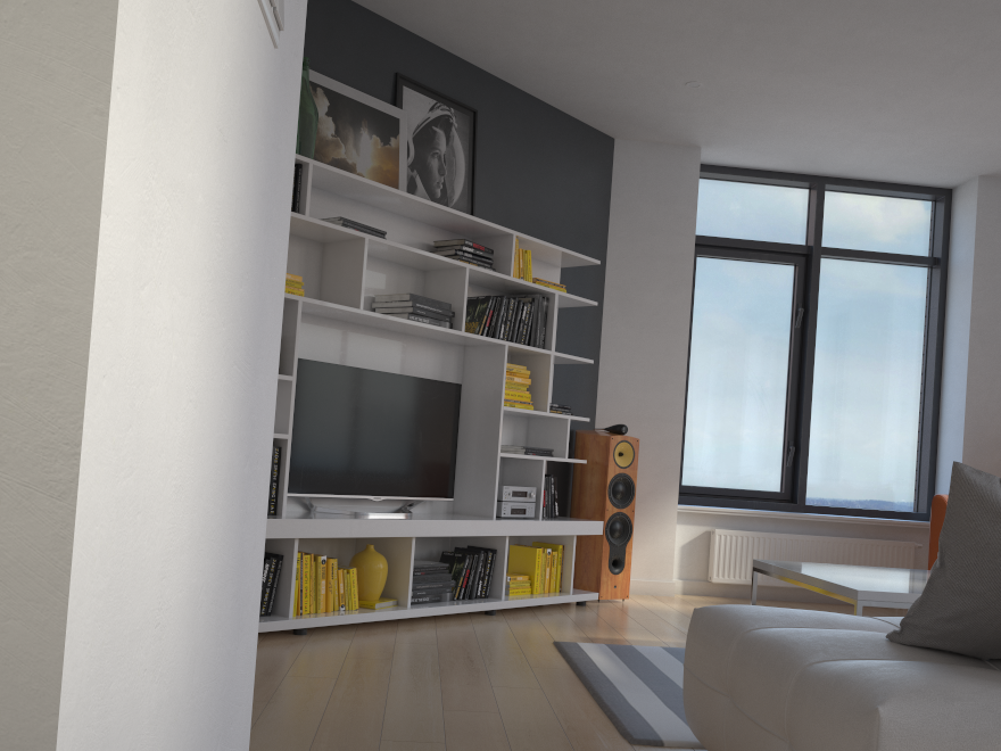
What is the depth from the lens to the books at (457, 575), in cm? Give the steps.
Edges: (445, 550), (461, 599)
Real span across the line of sight ≈ 26.3 cm
Span in the image = √((461 − 445)² + (599 − 550)²) = 52 px
Focal length ≈ 1010 px
Distance from the camera = focal length × real span / span in the image = 1010 × 26.3 / 52 = 510.8 cm
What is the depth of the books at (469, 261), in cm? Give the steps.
Edges: (445, 256), (492, 269)
Real span across the line of sight ≈ 26.0 cm
Span in the image = √((492 − 445)² + (269 − 256)²) = 49 px
Distance from the camera = focal length × real span / span in the image = 1010 × 26.0 / 49 = 535.9 cm
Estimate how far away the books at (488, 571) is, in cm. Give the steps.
Edges: (482, 547), (475, 597)
Real span across the line of sight ≈ 26.9 cm
Span in the image = √((482 − 475)² + (597 − 547)²) = 50 px
Distance from the camera = focal length × real span / span in the image = 1010 × 26.9 / 50 = 543.4 cm
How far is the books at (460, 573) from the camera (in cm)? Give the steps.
Edges: (452, 552), (465, 597)
Real span across the line of sight ≈ 24.6 cm
Span in the image = √((465 − 452)² + (597 − 552)²) = 47 px
Distance from the camera = focal length × real span / span in the image = 1010 × 24.6 / 47 = 528.6 cm
